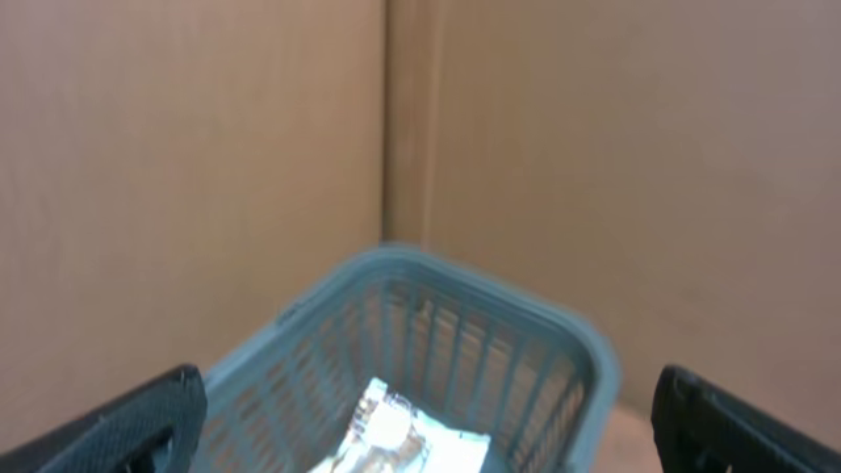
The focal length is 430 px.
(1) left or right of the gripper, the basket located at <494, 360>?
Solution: Looks like right.
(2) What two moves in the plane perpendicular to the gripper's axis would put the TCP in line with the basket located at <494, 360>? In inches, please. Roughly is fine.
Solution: It's 3 inches to the right and 11 inches down in the gripper's frame.
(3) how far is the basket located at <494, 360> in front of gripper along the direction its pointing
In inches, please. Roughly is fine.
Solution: Close to 12 inches.
